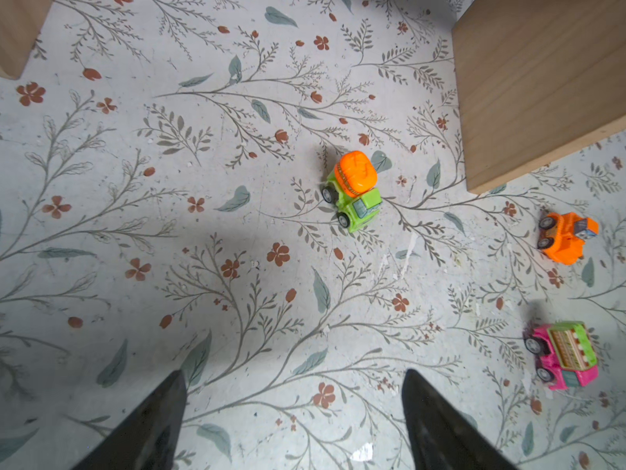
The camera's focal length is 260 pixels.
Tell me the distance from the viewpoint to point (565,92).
Somewhere near 20.0 centimetres.

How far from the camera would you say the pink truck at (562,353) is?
Around 22.7 centimetres.

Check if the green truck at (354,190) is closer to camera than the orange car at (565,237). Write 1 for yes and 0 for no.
1

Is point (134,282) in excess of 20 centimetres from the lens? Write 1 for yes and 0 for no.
0

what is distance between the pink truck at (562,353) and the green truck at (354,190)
About 21.0 centimetres, straight-line.

